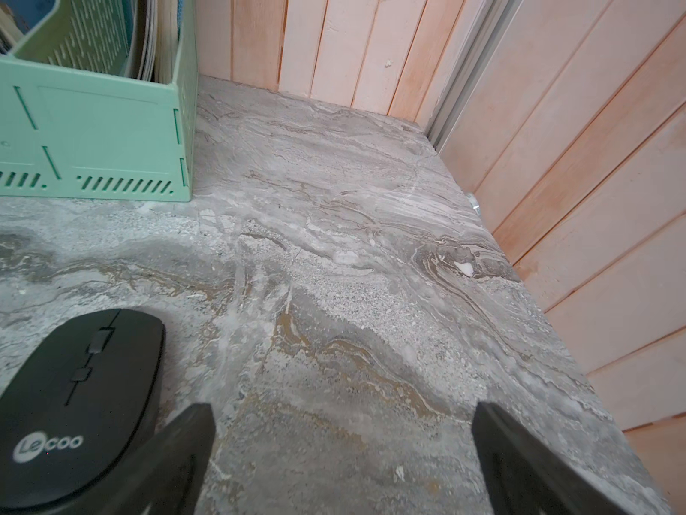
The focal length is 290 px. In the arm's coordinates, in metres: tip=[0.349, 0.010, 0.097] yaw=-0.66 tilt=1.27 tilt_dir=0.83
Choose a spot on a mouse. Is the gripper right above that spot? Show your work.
Mouse: at (72, 415)
Spot straight below the gripper: (306, 475)
Error right in the image ≈ -0.107 m
Error up in the image ≈ 0.009 m
Image right, in the arm's axes = (cos(yaw), sin(yaw)) = (cos(-0.66), sin(-0.66)) = (0.790, -0.613)
Image up, in the arm's axes = (-sin(yaw), cos(yaw)) = (0.613, 0.790)
Move = error right * image right + error up * image up = -0.107 * (0.790, -0.613) + 0.009 * (0.613, 0.790) = (-0.079, 0.073) m
Goal = tip + move = (0.349, 0.010) + (-0.079, 0.073) = (0.270, 0.083) m
Length of the move = sqrt((-0.079)^2 + 0.073^2) = 0.108 m
Lined up (within 0.02 m)? 0.108 >= 0.02, so no
